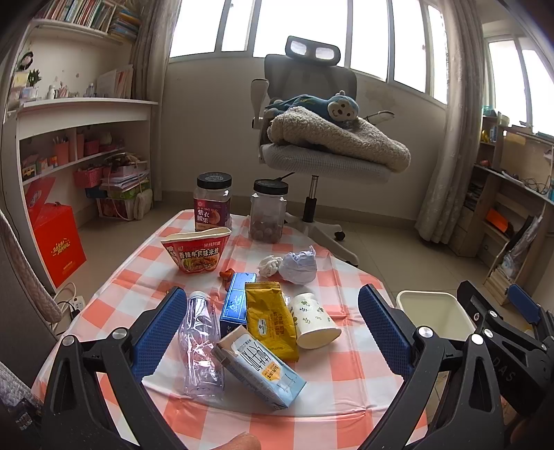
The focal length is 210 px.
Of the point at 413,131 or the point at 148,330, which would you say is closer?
the point at 148,330

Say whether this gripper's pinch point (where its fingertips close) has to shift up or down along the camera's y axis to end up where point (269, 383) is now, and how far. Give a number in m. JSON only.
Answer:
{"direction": "down", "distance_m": 0.149}

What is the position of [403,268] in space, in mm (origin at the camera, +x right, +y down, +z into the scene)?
(727, 216, 1017)

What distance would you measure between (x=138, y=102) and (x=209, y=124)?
508 mm

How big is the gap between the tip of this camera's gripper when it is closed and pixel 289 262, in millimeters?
306

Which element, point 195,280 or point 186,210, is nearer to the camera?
point 195,280

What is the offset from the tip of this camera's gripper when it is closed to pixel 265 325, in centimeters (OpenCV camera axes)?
(-1.1, 10.8, 16.2)

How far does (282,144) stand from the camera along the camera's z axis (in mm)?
665

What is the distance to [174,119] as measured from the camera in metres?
1.213

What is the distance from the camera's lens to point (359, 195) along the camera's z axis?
1437mm

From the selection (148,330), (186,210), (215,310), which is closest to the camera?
(148,330)

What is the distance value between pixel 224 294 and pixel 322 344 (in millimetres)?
207

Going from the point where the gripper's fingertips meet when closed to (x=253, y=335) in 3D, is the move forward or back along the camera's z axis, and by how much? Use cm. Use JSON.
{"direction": "forward", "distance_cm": 14.7}

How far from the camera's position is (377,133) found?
0.646 m

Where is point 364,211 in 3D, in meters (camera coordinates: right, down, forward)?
(0.682, -0.134, 1.485)

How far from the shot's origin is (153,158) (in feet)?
4.066

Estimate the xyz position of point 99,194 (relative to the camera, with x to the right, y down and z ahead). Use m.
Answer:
(-1.121, -0.224, 1.036)

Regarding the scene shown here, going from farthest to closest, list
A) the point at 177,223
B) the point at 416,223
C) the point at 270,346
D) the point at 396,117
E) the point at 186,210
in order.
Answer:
the point at 416,223 > the point at 396,117 > the point at 186,210 > the point at 177,223 > the point at 270,346

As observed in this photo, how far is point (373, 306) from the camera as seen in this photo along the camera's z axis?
0.092 meters

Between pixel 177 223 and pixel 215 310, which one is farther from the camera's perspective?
pixel 177 223

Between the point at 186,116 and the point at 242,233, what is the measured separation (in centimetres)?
109.0

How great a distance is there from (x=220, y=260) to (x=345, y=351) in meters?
0.342

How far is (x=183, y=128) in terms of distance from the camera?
1245 millimetres

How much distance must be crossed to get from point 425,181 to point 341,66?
1073mm

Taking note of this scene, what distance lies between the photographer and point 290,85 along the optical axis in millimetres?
937

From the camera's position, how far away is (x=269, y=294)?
31.5 centimetres

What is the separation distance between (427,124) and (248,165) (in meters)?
1.405
